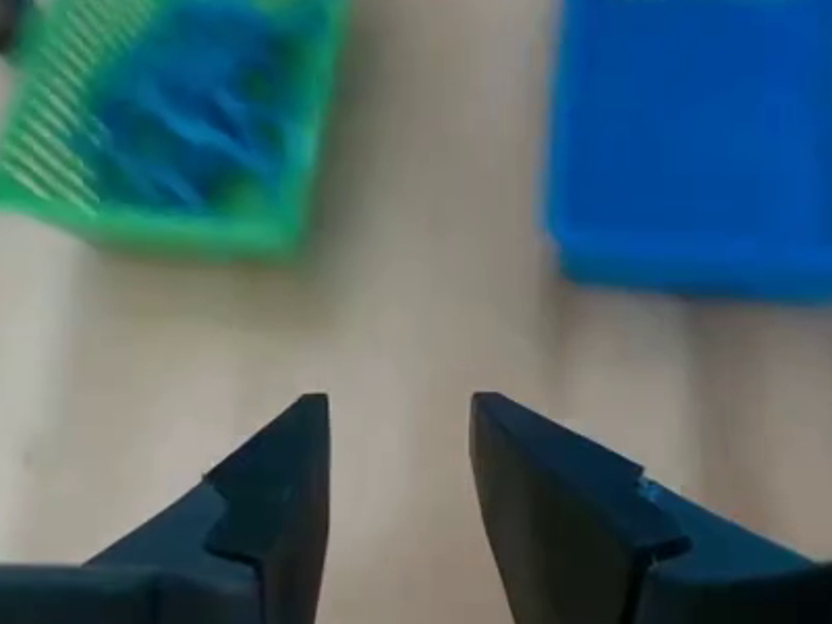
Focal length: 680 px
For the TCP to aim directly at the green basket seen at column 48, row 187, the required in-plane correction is 5 inches to the left and 1 inch up.
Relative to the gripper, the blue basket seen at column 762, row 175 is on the right.
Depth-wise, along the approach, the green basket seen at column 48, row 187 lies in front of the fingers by 6 inches.
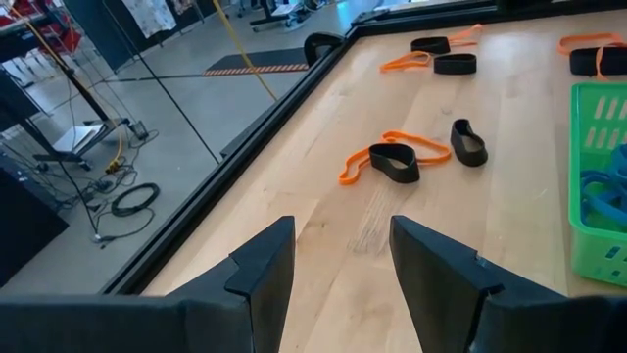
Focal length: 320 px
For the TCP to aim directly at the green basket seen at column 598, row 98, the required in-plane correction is 8 inches to the right and 1 inch up.
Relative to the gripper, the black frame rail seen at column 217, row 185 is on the left.
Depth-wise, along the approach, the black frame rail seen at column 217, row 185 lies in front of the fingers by 9 inches.
